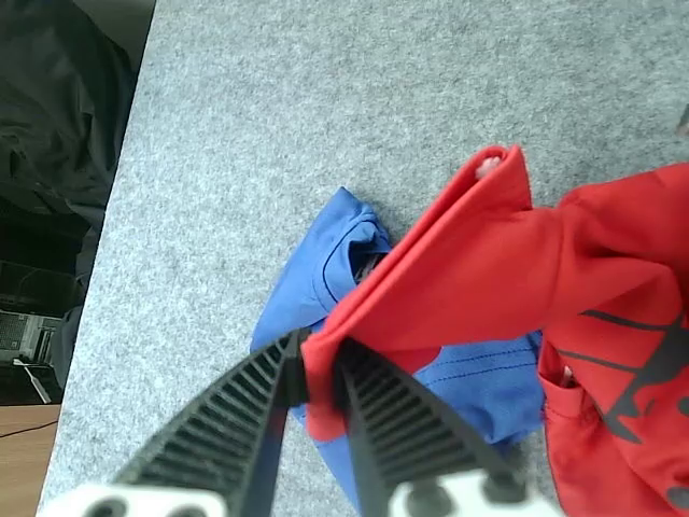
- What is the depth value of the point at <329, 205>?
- 30.4 cm
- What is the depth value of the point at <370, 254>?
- 28.0 cm
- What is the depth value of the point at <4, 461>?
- 91.7 cm
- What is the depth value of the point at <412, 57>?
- 32.9 cm
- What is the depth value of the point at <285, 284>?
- 28.9 cm
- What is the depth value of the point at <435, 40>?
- 32.4 cm
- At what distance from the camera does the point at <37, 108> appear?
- 47.7 cm
